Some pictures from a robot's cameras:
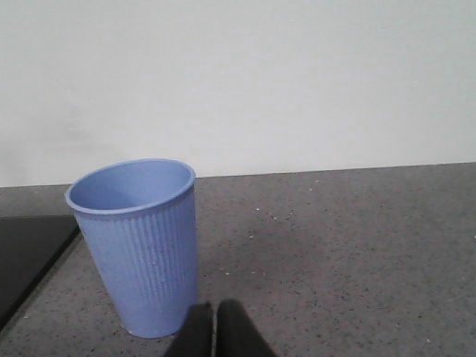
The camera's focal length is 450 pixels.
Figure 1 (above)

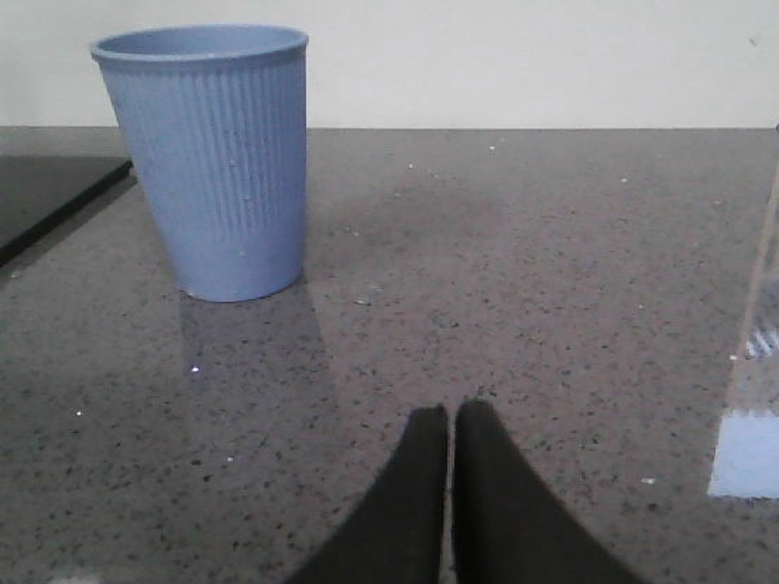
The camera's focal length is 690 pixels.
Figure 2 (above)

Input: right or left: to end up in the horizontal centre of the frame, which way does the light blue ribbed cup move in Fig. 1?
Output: right
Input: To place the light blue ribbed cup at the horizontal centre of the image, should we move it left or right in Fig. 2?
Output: right
